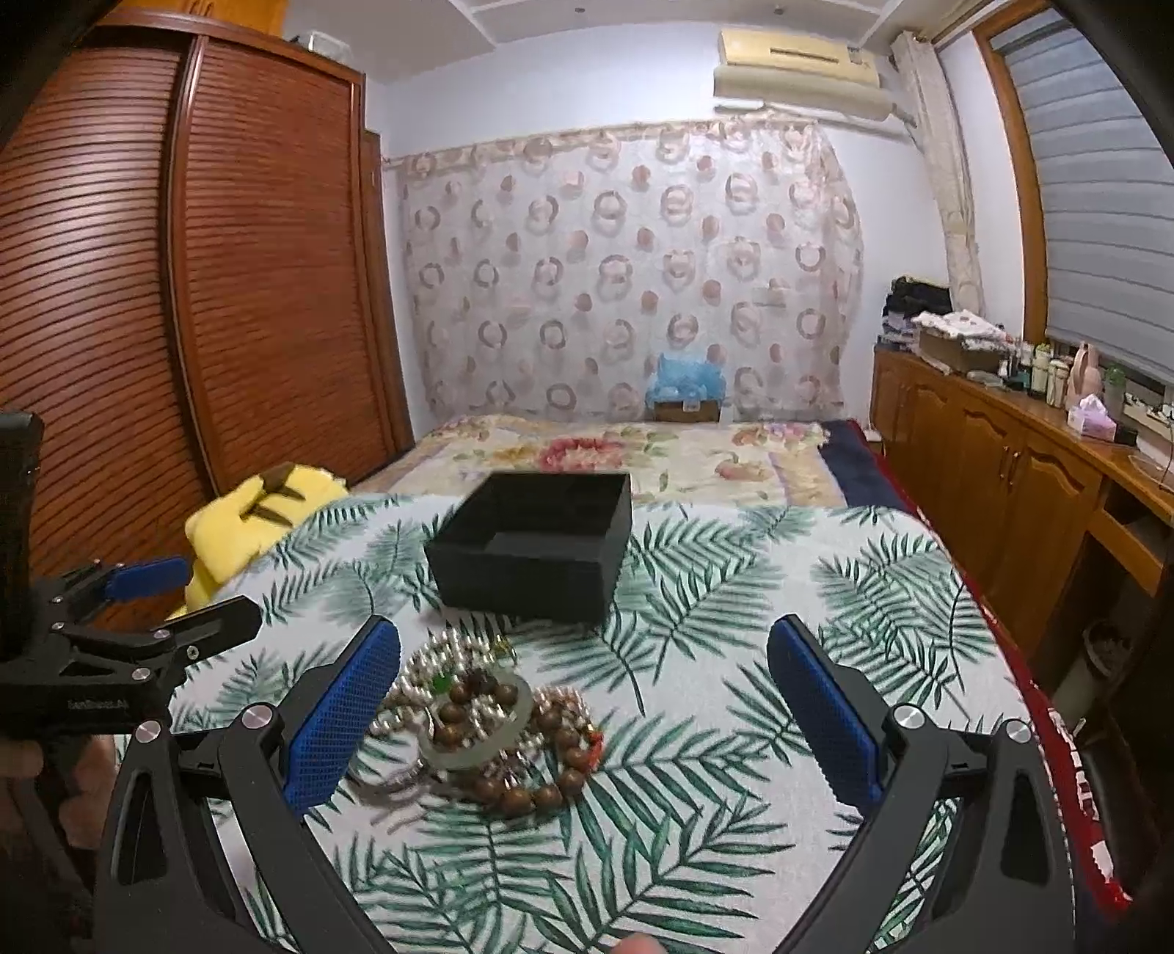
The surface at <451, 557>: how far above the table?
1.9 inches
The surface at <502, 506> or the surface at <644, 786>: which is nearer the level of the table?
The surface at <644, 786>
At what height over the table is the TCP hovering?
4.9 inches
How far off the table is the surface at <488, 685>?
1.0 inches
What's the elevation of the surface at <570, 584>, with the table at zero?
1.4 inches
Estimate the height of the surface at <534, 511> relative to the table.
0.8 inches
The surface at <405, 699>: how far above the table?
0.0 inches
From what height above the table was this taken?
8.5 inches
